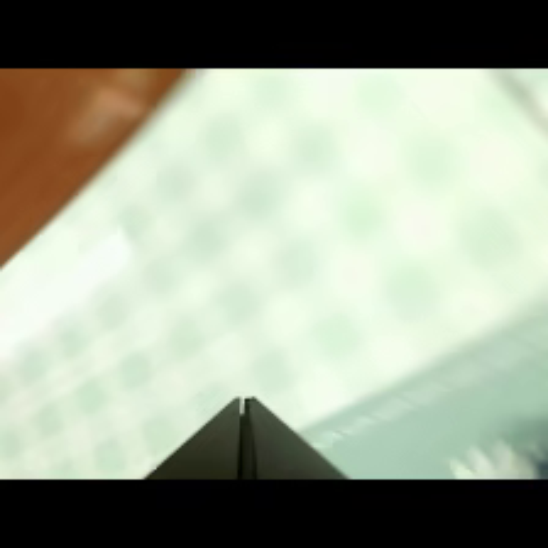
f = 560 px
Operator: If I'm looking through this camera, how far away is the surface at <280, 231>?
Options: 0.125 m | 0.264 m | 0.059 m | 0.559 m
Robot: 0.559 m
Operator: Range to the surface at <453, 377>?
Options: 0.959 m | 0.474 m | 1.940 m
Robot: 0.474 m
Operator: The surface at <267, 221> is how far from the camera?
Options: 1.437 m | 0.566 m | 0.902 m
Robot: 0.566 m
Operator: For the surface at <336, 348> and the surface at <174, 348>, which is farther from the camera?
Options: the surface at <336, 348> | the surface at <174, 348>
Robot: the surface at <174, 348>
Operator: Give me the depth of the surface at <360, 434>.
Options: 0.822 m | 0.508 m
Robot: 0.508 m
